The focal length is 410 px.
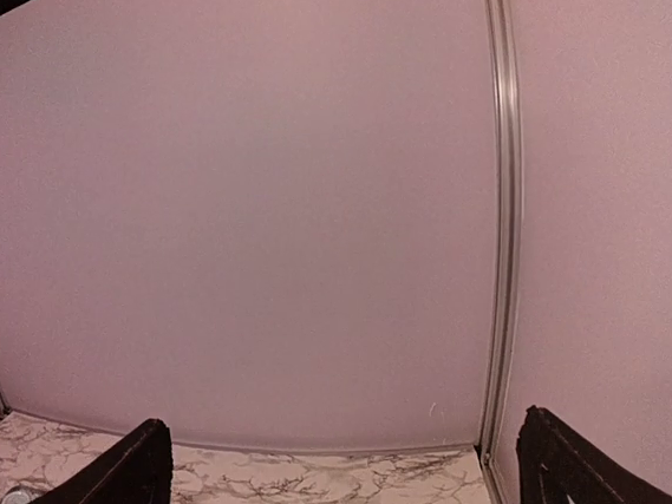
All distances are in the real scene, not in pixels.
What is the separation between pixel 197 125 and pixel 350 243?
307mm

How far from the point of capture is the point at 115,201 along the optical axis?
0.642 m

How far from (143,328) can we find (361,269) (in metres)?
0.422

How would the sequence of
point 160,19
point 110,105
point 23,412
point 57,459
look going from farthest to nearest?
point 23,412 → point 57,459 → point 110,105 → point 160,19

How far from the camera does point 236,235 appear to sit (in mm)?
642

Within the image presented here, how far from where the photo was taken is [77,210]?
2.139 ft

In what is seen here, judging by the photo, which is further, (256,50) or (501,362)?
(501,362)

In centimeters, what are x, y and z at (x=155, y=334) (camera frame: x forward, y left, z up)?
(70.0, 33.6, -15.6)

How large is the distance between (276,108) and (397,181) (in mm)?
214

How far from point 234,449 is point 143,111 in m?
0.648

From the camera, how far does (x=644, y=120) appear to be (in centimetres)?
25.1

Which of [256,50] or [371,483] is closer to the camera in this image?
[256,50]

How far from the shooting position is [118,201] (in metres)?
0.642

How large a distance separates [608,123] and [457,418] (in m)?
0.583

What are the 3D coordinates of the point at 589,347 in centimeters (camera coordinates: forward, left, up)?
(36.4, -26.6, -10.2)

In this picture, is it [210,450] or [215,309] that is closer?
[215,309]

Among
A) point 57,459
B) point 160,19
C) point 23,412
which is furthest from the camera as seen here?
point 23,412

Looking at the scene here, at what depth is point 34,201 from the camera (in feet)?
2.144

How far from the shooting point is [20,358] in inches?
29.75

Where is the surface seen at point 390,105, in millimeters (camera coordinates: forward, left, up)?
(575, -81, 217)

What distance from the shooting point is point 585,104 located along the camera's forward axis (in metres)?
0.346

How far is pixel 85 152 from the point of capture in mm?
623

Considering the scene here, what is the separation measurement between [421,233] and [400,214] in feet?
0.142
